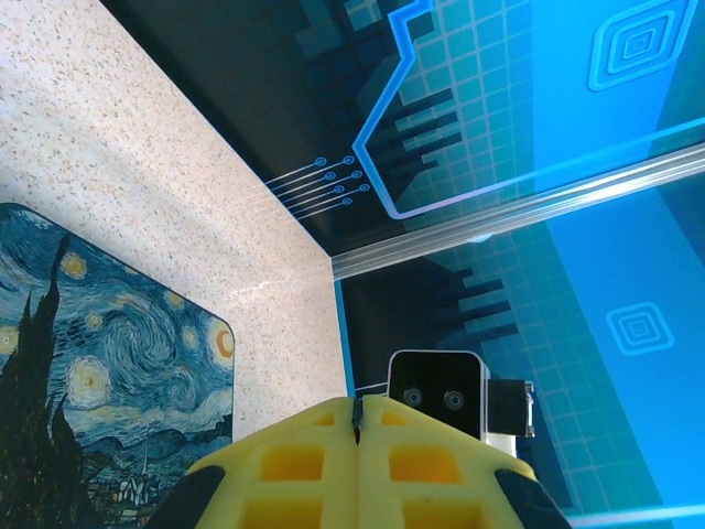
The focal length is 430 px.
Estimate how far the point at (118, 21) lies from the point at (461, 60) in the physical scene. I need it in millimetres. About 386 mm.
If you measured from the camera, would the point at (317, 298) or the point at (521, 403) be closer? The point at (521, 403).
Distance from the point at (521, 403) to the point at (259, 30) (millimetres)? About 462 mm.
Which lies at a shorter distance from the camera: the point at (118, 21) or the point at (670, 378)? The point at (118, 21).
